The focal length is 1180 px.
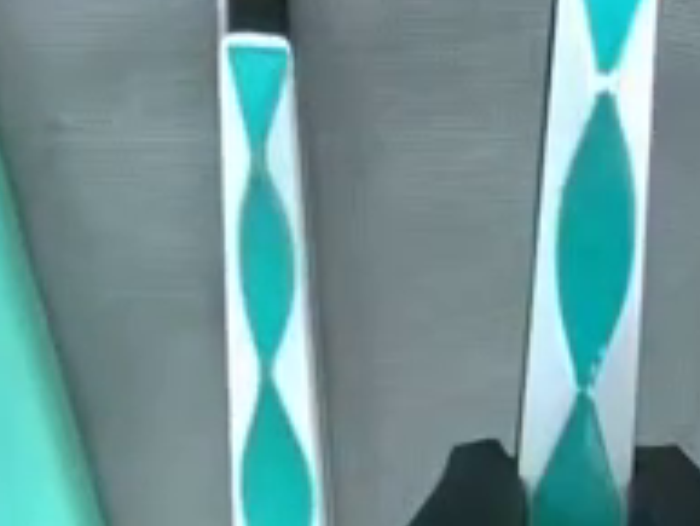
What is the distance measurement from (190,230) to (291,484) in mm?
32

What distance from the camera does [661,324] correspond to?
12.4cm

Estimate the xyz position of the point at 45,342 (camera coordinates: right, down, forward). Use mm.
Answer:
(-33, 9, 133)

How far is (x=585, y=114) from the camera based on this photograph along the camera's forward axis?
4.14 inches

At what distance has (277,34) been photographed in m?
0.115

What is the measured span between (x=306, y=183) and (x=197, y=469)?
0.042 meters

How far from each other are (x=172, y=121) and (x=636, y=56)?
1.82 inches

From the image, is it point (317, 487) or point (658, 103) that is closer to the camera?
point (658, 103)

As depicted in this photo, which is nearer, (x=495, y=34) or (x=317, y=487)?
(x=495, y=34)

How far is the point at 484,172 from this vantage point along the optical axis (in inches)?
4.68

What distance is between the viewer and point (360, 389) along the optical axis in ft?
0.436

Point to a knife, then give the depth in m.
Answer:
(578, 208), 0.106 m

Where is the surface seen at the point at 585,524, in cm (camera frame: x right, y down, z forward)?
(2.2, 2.4, 10.5)

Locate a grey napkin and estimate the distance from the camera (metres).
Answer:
[88, 96], 0.120 metres

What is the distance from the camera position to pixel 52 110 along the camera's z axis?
0.122 meters

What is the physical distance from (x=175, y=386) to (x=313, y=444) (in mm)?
18

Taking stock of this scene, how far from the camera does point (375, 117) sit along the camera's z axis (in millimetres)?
118

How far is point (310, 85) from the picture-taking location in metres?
0.118
